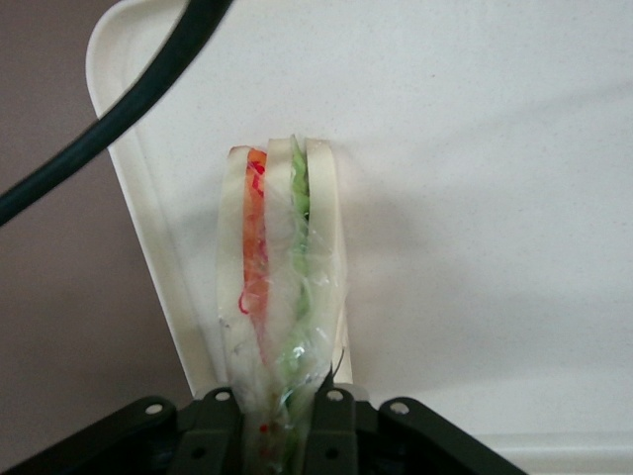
What depth does the camera see point (x=565, y=425) at? Answer: 0.199 m
Check whether the distance from the camera to point (x=329, y=394) exceeds 0.2 m. (Y/N) Answer: N
between point (x=488, y=51) and point (x=178, y=363) which is further from camera Answer: point (x=178, y=363)
What is the depth value of point (x=180, y=286)? Answer: 0.214 m
